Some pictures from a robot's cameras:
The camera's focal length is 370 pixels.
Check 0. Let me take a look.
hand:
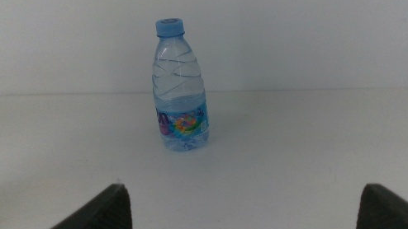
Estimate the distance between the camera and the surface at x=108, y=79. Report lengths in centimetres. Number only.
68.3
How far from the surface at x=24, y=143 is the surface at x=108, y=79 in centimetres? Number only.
19.2
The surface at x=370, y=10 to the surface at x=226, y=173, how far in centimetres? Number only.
34.7
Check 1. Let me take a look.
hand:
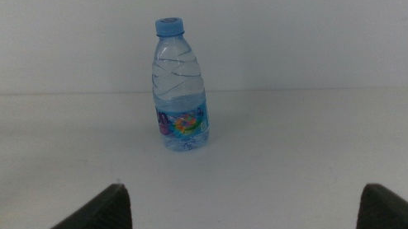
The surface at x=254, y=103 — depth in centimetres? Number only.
60.4
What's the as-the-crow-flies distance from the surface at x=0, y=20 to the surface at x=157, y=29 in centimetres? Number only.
37.0
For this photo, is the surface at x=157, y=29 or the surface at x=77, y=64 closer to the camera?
surface at x=157, y=29
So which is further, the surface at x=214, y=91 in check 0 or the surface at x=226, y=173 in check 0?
surface at x=214, y=91 in check 0
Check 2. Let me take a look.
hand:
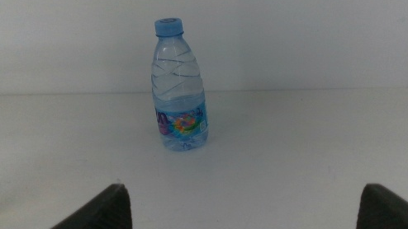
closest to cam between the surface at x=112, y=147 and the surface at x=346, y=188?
surface at x=346, y=188
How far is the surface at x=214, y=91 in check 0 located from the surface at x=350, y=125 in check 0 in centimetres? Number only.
24.6
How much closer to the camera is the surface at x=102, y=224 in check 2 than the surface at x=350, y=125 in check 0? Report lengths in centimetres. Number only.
41.8
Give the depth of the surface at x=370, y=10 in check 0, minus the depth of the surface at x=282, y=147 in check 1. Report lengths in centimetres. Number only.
8.5
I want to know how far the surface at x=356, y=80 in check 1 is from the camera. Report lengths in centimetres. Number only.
61.9
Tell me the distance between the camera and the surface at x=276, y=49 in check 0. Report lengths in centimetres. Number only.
61.2
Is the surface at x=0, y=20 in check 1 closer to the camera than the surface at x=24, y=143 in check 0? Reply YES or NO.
NO.
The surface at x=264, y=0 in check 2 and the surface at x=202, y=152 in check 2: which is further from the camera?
surface at x=264, y=0 in check 2
